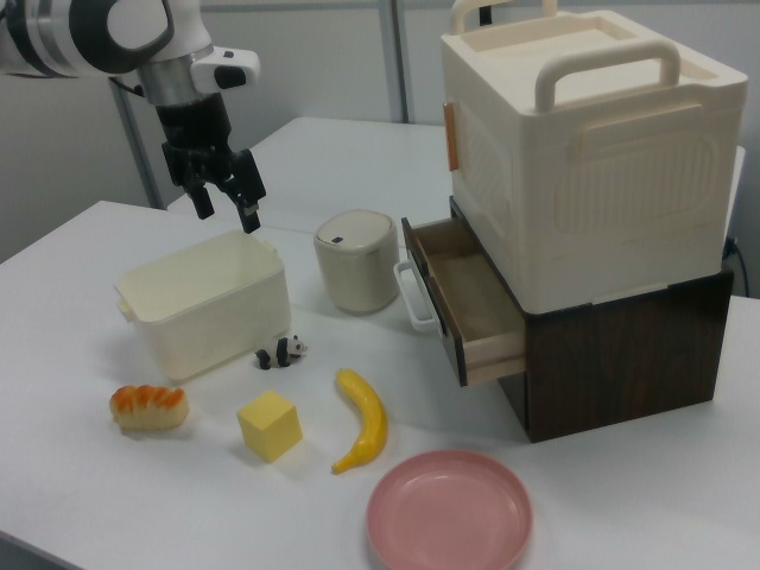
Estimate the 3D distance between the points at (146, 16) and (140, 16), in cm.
0.6
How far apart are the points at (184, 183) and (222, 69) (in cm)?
18.9
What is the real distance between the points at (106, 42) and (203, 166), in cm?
20.0
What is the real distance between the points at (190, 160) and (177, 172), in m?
0.06
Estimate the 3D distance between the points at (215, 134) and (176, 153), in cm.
10.0
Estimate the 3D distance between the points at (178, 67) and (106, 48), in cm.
10.2
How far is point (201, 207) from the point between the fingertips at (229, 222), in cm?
4.7
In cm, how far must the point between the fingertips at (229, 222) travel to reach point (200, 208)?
4.7
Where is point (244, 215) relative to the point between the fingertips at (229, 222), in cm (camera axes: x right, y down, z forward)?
2.7, -0.4, -4.8
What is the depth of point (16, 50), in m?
0.70
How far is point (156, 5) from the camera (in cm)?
69.8
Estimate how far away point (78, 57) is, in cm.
67.1
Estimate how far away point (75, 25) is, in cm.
65.2
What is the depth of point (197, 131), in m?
0.80
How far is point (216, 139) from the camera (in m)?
0.82
